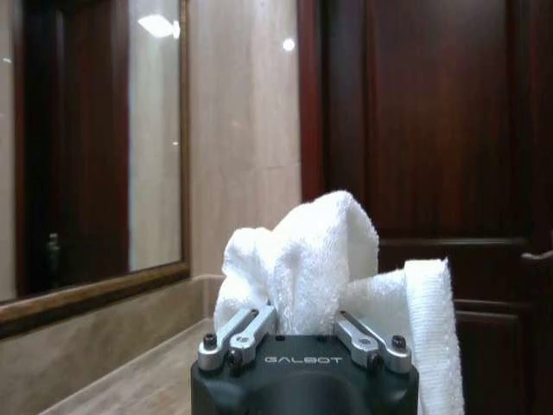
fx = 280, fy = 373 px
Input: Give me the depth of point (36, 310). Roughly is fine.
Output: 53 centimeters
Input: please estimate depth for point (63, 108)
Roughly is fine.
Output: 142 centimeters
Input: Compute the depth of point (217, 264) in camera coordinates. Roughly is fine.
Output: 101 centimeters
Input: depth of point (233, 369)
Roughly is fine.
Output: 13 centimeters
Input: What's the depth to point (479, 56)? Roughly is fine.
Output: 82 centimeters
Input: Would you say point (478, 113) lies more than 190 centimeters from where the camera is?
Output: no
